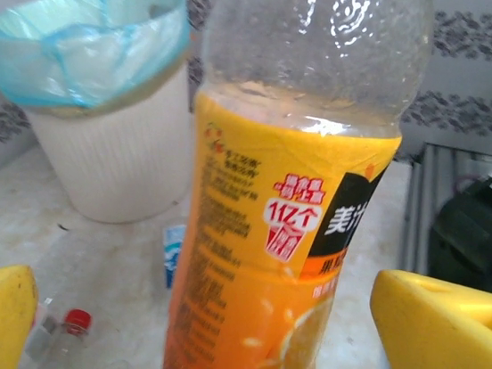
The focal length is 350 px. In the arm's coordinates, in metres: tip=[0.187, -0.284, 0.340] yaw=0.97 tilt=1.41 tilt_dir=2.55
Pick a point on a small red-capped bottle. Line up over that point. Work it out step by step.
Small red-capped bottle: at (69, 329)
Going straight down, the gripper lands at: (207, 330)
Error right in the image ~ -0.166 m
Error up in the image ~ 0.150 m
Image right, in the arm's axes = (cos(yaw), sin(yaw)) = (cos(0.97), sin(0.97)) = (0.565, 0.825)
Image up, in the arm's axes = (-sin(yaw), cos(yaw)) = (-0.825, 0.565)
Move = error right * image right + error up * image up = -0.166 * (0.565, 0.825) + 0.150 * (-0.825, 0.565) = (-0.218, -0.052) m
Target = tip + move = (0.187, -0.284) + (-0.218, -0.052) = (-0.031, -0.336) m
Distance to move = sqrt((-0.218)**2 + (-0.052)**2) = 0.224 m
Lined up before moving (within 0.02 m)? 0.224 >= 0.02, so no
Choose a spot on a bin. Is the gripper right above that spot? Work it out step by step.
Bin: at (118, 155)
Going straight down, the gripper lands at: (207, 330)
Error right in the image ~ -0.121 m
Error up in the image ~ 0.322 m
Image right, in the arm's axes = (cos(yaw), sin(yaw)) = (cos(0.97), sin(0.97)) = (0.565, 0.825)
Image up, in the arm's axes = (-sin(yaw), cos(yaw)) = (-0.825, 0.565)
Move = error right * image right + error up * image up = -0.121 * (0.565, 0.825) + 0.322 * (-0.825, 0.565) = (-0.334, 0.082) m
Target = tip + move = (0.187, -0.284) + (-0.334, 0.082) = (-0.147, -0.202) m
Distance to move = sqrt((-0.334)**2 + 0.082**2) = 0.344 m
Lined up (within 0.02 m)? 0.344 >= 0.02, so no
